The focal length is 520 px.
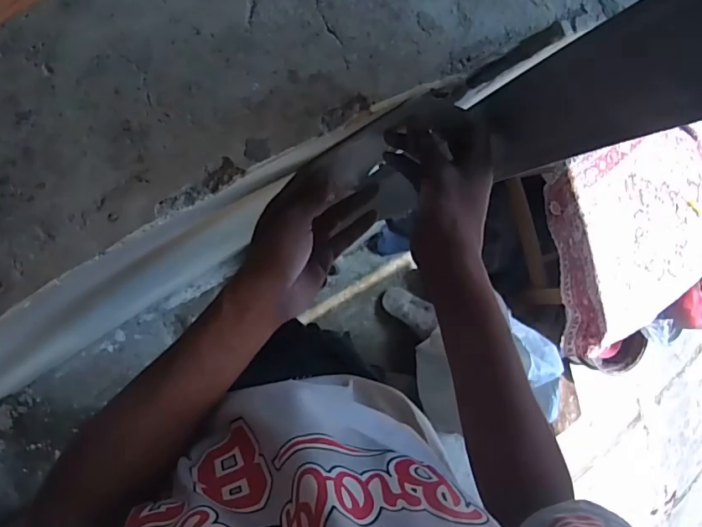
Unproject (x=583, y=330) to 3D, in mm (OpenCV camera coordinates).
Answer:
(613, 144, 1243)

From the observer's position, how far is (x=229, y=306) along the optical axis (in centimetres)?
40.2

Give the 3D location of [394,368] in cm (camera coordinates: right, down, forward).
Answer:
(13.2, 30.5, 150.8)

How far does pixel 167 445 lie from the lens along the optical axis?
14.14 inches

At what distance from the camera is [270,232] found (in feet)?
1.386

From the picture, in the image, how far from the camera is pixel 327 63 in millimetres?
376

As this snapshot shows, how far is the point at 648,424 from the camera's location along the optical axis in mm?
1878

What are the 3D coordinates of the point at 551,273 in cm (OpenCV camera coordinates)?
(58.6, 1.0, 142.6)

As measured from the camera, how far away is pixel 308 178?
459 mm

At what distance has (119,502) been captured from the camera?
326 millimetres

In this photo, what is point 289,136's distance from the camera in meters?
0.368

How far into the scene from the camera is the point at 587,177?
120.1 cm
